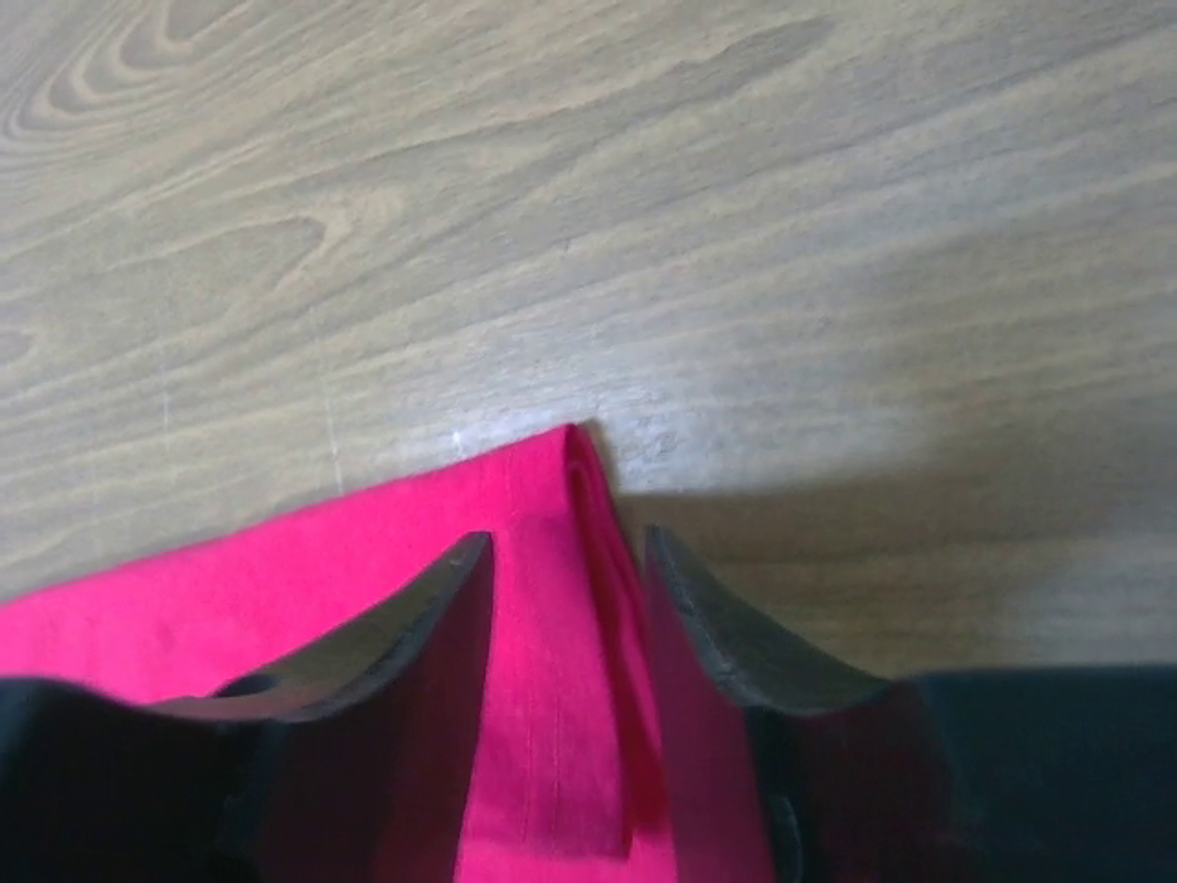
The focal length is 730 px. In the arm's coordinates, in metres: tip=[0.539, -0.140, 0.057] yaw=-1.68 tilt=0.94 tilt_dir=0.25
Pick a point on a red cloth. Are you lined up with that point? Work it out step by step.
Red cloth: at (565, 804)
Going straight down, the gripper lands at: (603, 530)
Offset right in the picture ≈ -0.010 m
Offset up in the picture ≈ -0.063 m
Picture right, in the arm's axes = (cos(yaw), sin(yaw)) = (cos(-1.68), sin(-1.68)) = (-0.109, -0.994)
Picture up, in the arm's axes = (-sin(yaw), cos(yaw)) = (0.994, -0.109)
Move = offset right · picture right + offset up · picture up = -0.010 · (-0.109, -0.994) + (-0.063) · (0.994, -0.109) = (-0.062, 0.017) m
Goal = tip + move = (0.539, -0.140) + (-0.062, 0.017) = (0.477, -0.123) m
Distance to move = √((-0.062)² + 0.017²) = 0.064 m
Lined up (within 0.02 m)? 0.064 ≥ 0.02, so no
